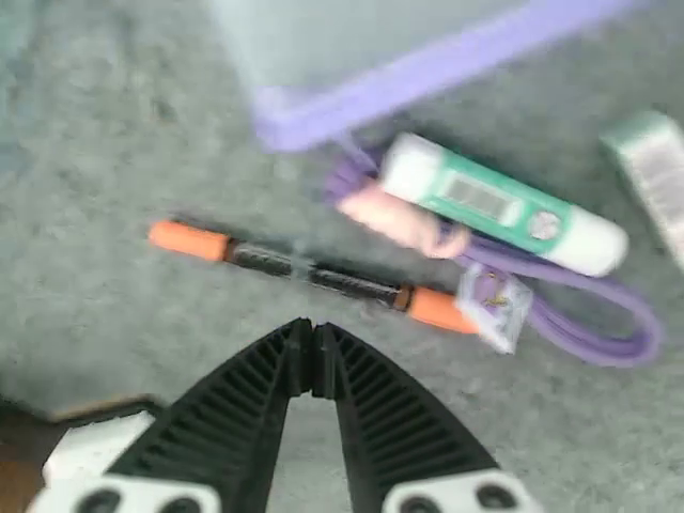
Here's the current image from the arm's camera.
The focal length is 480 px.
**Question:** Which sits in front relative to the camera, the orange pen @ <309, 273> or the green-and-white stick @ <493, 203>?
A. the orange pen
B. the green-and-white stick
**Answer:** B

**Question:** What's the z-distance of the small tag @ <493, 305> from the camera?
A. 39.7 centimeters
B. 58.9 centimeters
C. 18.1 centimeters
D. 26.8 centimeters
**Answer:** C

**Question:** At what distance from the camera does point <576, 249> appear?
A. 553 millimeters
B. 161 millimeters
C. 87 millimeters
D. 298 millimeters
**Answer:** B

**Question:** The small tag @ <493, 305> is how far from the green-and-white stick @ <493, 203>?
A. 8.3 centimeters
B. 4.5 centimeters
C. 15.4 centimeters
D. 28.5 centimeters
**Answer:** B

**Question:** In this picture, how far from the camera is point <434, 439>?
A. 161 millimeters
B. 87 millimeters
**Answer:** B

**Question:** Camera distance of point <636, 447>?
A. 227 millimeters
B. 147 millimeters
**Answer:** A

